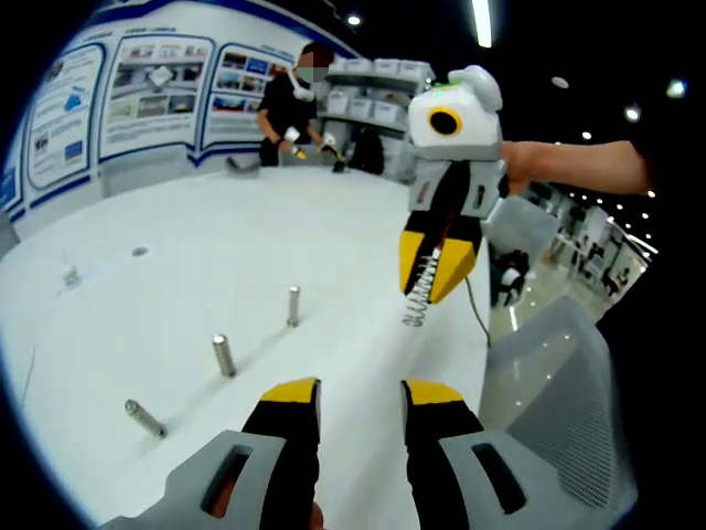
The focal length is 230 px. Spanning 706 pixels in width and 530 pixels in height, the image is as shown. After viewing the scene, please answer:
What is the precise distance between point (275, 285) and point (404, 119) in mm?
2584

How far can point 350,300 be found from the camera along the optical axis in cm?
35.9

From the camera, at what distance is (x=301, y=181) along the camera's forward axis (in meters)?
0.984

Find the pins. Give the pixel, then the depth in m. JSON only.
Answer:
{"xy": [223, 356], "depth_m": 0.181}

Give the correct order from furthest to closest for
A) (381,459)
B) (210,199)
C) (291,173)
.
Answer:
1. (291,173)
2. (210,199)
3. (381,459)

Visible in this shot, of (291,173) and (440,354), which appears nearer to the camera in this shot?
(440,354)

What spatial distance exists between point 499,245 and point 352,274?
108.2cm

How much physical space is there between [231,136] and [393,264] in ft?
7.462

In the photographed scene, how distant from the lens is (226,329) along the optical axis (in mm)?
250

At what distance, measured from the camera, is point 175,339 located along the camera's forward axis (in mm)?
208

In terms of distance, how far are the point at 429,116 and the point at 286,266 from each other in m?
0.328

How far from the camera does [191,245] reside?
1.224 ft

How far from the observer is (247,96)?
166.9 cm

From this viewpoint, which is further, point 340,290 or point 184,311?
point 340,290

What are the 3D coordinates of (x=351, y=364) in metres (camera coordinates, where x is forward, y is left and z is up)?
(0.258, 0.006, -0.110)

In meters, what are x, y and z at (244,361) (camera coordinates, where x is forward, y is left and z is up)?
(0.221, 0.123, -0.099)

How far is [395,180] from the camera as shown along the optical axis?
7.374ft

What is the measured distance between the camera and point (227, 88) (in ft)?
4.692
